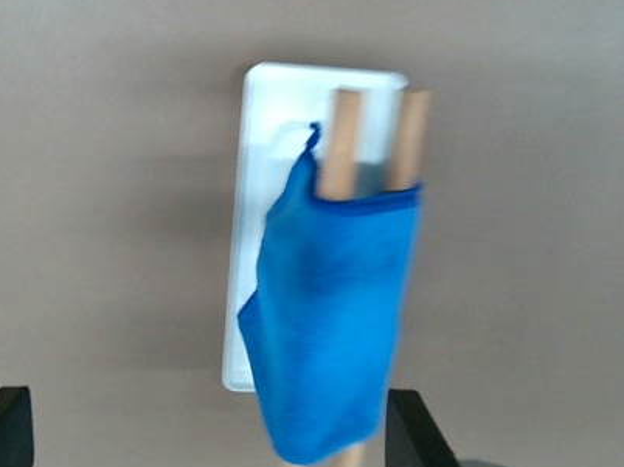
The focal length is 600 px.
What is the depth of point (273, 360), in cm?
33.4
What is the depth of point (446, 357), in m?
0.471
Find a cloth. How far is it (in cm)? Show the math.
Location: (320, 317)
Edge pixels: (257, 285), (397, 312)
Span in pixels = sqrt((397 - 257)^2 + (312 - 285)^2) = 143 px
True span ≈ 7.9 cm
Depth = focal length * true span / span in pixels = 600 * 7.9 / 143 = 33.1 cm
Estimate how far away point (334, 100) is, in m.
0.279
